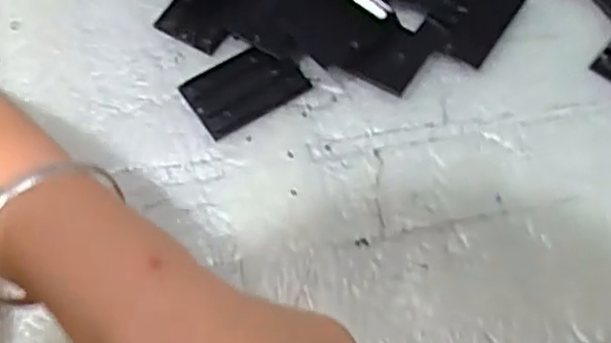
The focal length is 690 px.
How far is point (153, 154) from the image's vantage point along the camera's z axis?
0.31m

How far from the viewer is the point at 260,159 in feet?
1.06

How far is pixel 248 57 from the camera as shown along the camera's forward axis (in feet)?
1.12

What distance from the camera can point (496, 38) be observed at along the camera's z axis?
36.5 centimetres

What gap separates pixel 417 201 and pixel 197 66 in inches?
4.79

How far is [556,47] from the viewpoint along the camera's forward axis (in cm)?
35.8

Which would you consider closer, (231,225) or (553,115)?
(231,225)

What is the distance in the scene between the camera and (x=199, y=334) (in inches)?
7.05

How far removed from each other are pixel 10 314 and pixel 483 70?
0.24m

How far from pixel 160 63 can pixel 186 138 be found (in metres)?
0.04

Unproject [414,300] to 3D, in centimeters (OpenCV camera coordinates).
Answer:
(4.4, 5.4, 29.9)

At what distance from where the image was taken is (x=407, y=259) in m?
0.30

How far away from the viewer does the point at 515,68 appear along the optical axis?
1.167ft

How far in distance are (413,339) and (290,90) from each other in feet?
0.42

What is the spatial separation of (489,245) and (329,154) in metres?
0.08

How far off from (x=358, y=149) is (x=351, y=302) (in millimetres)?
73

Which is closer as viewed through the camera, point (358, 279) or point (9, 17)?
point (358, 279)

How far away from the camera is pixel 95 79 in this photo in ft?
1.08

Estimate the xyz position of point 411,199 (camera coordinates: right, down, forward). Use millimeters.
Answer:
(45, 13, 319)

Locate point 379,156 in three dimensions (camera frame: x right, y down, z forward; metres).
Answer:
(0.032, -0.006, 0.329)

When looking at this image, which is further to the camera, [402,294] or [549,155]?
[549,155]
